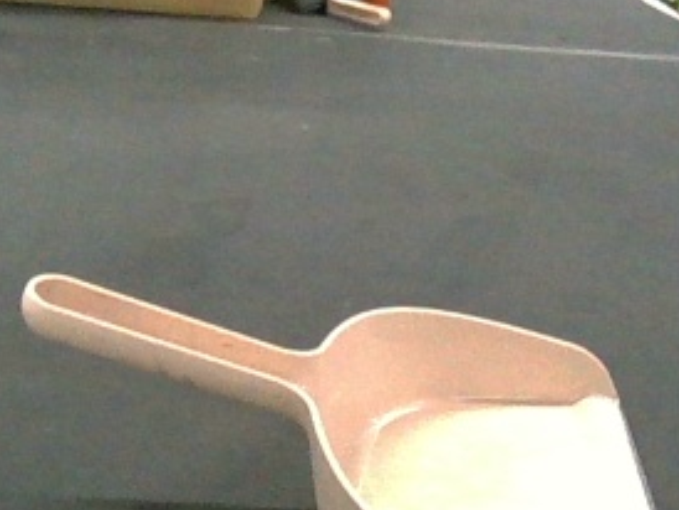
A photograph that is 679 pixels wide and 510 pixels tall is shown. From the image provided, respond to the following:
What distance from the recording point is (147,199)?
32.21 inches

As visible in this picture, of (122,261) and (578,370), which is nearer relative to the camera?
(578,370)

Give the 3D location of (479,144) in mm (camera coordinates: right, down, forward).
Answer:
(135, -105, 998)

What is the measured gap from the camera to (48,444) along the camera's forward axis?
1.535 ft

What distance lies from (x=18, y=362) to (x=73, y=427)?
81 millimetres

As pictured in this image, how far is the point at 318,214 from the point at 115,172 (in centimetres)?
20.4

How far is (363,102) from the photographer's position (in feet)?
3.756

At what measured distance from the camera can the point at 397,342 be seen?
492 mm

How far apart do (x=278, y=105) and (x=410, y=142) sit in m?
0.192

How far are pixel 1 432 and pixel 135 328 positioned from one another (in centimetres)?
11.0

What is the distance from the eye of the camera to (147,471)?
451 mm

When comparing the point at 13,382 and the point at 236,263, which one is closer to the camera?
the point at 13,382

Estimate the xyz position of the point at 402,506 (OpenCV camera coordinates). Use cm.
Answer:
(2.7, 10.9, 42.3)

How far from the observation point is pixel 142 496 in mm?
433

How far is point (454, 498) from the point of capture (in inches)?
17.00

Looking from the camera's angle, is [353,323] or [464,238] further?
[464,238]

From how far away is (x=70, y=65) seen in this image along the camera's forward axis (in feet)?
4.241

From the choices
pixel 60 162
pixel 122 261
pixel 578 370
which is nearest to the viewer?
pixel 578 370

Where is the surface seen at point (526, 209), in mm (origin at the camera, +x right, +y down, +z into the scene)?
(152, -36, 834)

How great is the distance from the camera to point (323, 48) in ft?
4.645

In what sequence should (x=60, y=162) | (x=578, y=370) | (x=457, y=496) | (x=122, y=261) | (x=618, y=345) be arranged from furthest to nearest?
(x=60, y=162) > (x=122, y=261) > (x=618, y=345) > (x=578, y=370) > (x=457, y=496)

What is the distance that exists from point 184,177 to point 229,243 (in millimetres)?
164

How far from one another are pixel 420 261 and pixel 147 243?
0.650 feet
